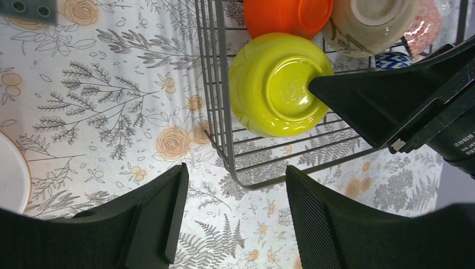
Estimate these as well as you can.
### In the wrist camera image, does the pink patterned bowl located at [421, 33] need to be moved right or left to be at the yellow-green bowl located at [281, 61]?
Left.

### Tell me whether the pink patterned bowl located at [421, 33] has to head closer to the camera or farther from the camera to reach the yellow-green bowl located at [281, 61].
Closer.

